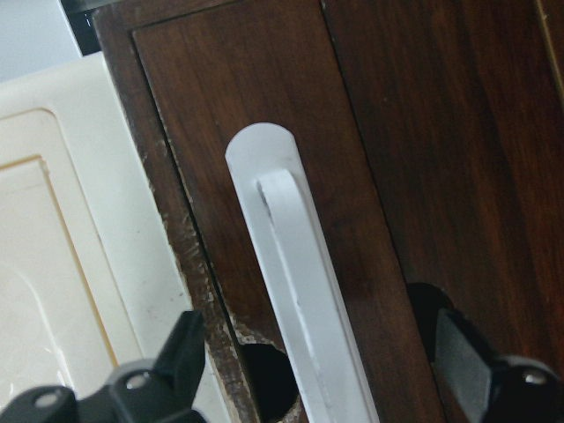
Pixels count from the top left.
The range from the camera to the spot at pixel 205,388 is 0.18 meters.
The spot at pixel 18,265 sits 0.17 meters from the camera.
Relative to the camera, the spot at pixel 546,173 sits at a depth of 0.20 meters.
From the lens, the spot at pixel 50,410 is about 0.09 meters away.
